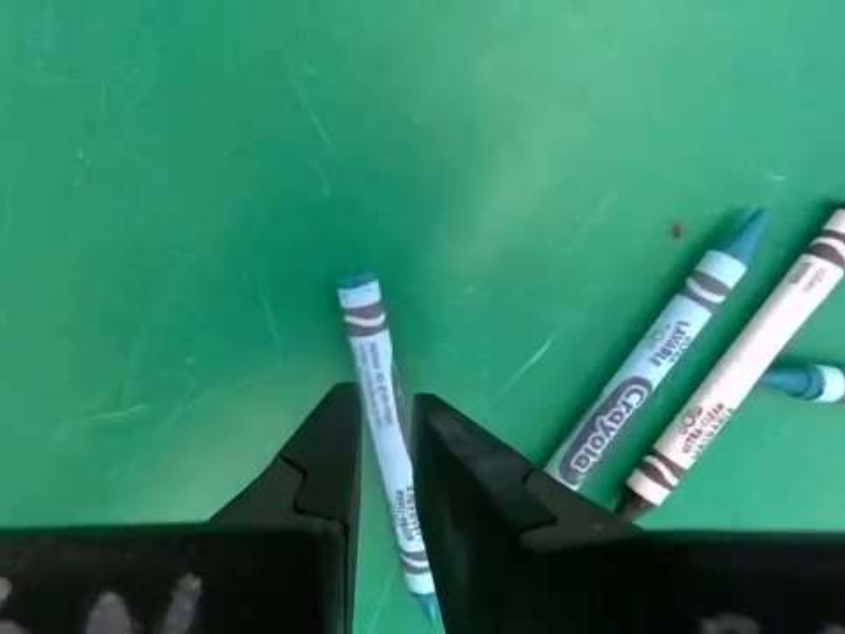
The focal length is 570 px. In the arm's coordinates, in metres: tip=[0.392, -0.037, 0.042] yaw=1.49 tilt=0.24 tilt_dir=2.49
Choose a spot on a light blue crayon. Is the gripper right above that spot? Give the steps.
Light blue crayon: at (374, 381)
Where the gripper would land: (388, 401)
Gap right in the picture ≈ -0.003 m
Gap up in the picture ≈ 0.005 m
Picture right, in the arm's axes = (cos(yaw), sin(yaw)) = (cos(1.49), sin(1.49)) = (0.081, 0.997)
Picture up, in the arm's axes = (-sin(yaw), cos(yaw)) = (-0.997, 0.081)
Move = gap right · picture right + gap up · picture up = -0.003 · (0.081, 0.997) + 0.005 · (-0.997, 0.081) = (-0.005, -0.003) m
New position = tip + move = (0.392, -0.037) + (-0.005, -0.003) = (0.387, -0.040) m
Length of the move = √((-0.005)² + (-0.003)²) = 0.006 m
Lined up (within 0.02 m)? 0.006 < 0.02, so yes
